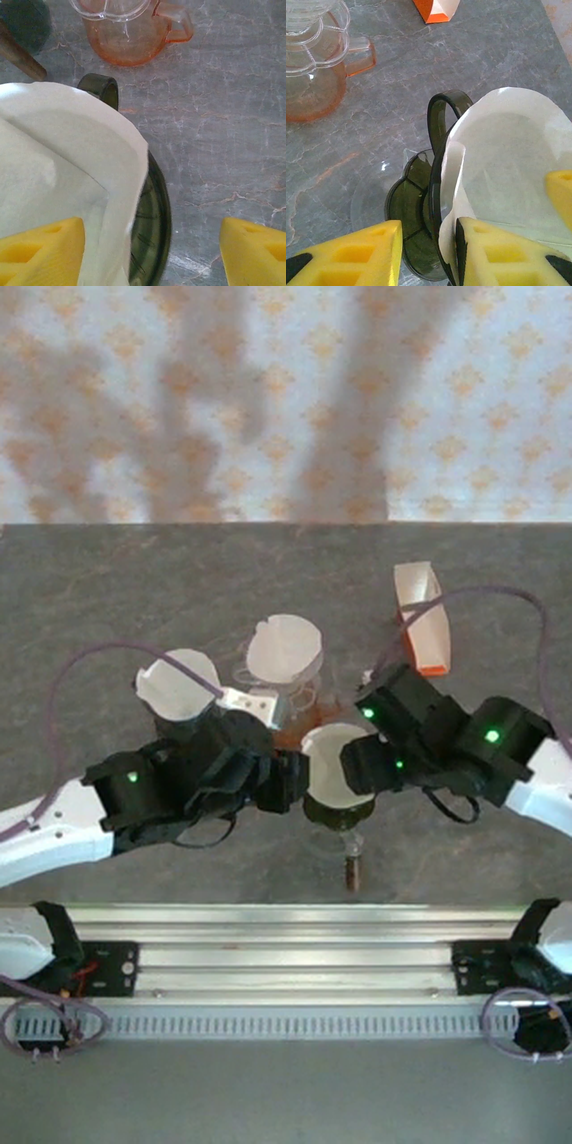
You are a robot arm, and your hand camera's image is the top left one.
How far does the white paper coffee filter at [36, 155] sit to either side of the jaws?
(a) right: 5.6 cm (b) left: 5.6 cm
b

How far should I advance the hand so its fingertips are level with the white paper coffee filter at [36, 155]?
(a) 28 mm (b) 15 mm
a

